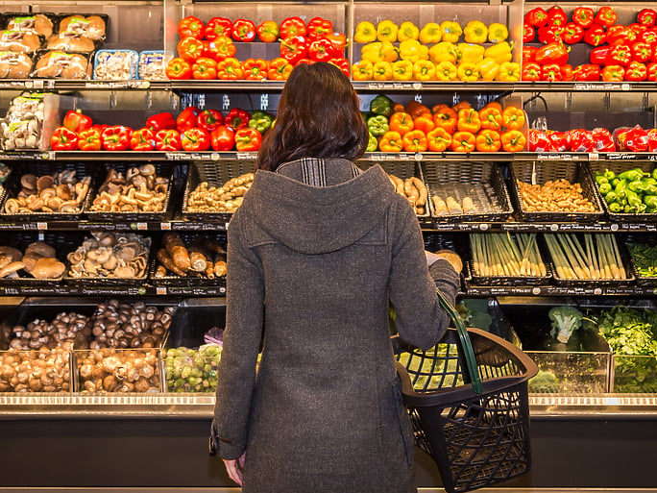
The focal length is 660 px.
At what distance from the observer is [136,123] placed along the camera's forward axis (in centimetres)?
415

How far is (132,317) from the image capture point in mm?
3915

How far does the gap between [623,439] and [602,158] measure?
57.5 inches

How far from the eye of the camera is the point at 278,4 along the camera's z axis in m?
4.15

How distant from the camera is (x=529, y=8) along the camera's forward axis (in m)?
4.11

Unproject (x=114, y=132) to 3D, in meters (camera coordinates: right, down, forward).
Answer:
(-1.20, -0.64, 3.70)

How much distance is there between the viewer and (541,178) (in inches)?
163

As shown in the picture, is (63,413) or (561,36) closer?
(63,413)

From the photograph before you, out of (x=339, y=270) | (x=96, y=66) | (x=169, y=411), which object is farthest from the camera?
(x=96, y=66)

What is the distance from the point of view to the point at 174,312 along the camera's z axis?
159 inches

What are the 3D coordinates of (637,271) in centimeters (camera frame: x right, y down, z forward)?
(173, 14, 373)

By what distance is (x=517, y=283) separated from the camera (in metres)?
3.65

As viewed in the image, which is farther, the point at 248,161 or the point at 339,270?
the point at 248,161

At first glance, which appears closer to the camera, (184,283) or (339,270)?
(339,270)

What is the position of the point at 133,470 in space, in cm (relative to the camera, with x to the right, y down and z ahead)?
(-97, 112, 330)

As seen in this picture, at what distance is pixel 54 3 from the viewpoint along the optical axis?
4.18 m

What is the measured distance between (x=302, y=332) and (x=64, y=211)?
244 cm

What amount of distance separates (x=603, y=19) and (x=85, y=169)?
3299mm

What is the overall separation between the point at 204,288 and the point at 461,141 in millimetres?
1670

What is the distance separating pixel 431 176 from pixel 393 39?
0.86m

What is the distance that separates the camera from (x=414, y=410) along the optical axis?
1914 mm

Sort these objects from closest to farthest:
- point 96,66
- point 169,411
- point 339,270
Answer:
point 339,270 < point 169,411 < point 96,66

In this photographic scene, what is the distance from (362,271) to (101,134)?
259cm
